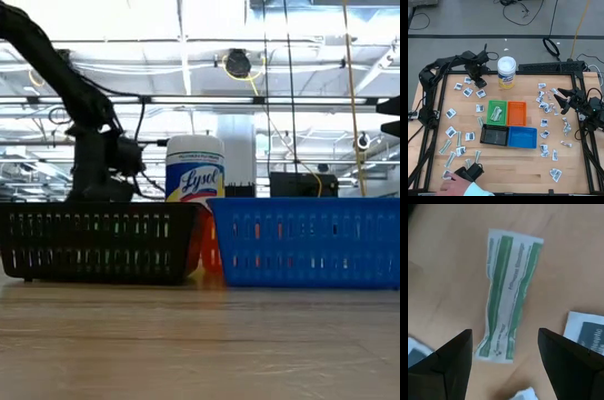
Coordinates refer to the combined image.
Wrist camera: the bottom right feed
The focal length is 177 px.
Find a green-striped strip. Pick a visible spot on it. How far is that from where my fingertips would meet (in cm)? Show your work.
Where the fingertips would meet: pixel (504, 334), depth: about 11.0 cm
Green-striped strip: pixel (509, 293), depth: about 11.1 cm
Forward = object depth - fingertip depth = 11.1 - 11.0 = 0.1 cm
Right of the fingertips: about 0.3 cm
Down from the fingertips: about -2.5 cm
Total distance = sqrt(forward^2 + right^2 + down^2) = sqrt(0.1^2 + 0.3^2 + (-2.5)^2) = 2.5 cm
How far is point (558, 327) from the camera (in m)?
0.123
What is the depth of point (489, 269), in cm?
10.5
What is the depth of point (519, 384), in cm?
14.0
